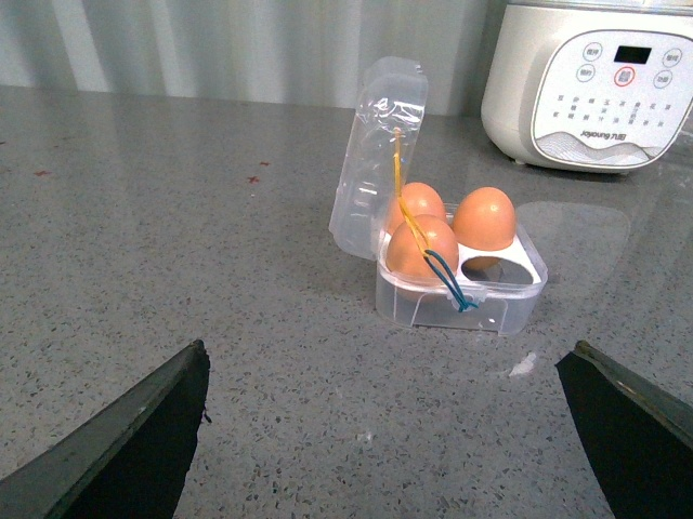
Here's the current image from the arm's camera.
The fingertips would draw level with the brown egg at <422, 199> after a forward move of 18cm.
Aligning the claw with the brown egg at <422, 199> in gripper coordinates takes 4cm to the right and 3cm down.
